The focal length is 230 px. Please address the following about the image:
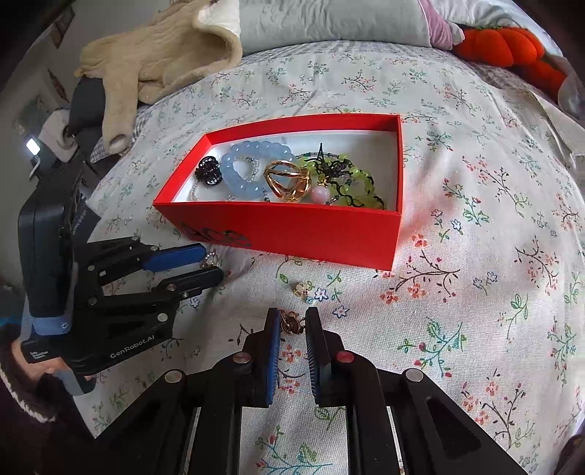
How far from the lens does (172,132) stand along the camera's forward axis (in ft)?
1.201

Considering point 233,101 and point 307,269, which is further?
point 233,101

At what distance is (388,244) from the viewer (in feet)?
0.351

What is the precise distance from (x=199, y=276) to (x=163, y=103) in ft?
2.061

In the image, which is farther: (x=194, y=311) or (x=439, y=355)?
(x=194, y=311)

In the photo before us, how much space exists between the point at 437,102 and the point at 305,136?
25.5 centimetres

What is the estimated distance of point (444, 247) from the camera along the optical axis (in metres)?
0.130

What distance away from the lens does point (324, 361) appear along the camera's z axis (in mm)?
78

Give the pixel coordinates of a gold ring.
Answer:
[291, 325]

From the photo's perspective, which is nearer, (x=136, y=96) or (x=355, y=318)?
(x=355, y=318)

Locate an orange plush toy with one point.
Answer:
[512,44]

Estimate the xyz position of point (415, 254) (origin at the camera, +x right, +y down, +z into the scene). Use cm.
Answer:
(8.1, -0.2, 13.6)

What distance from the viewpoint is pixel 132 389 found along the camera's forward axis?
0.451 feet

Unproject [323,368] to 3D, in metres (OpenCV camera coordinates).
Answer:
(0.011, 0.041, 0.075)

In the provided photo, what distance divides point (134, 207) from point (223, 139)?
0.595 ft

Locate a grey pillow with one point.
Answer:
[329,22]

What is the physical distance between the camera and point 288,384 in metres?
0.117

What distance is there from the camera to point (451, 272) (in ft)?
0.410

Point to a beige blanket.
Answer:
[157, 54]

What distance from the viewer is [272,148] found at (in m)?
0.161

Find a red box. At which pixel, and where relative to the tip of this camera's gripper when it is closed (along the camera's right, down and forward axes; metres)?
(292, 230), offset (-0.002, -0.052, -0.005)

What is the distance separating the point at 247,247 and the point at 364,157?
106 mm
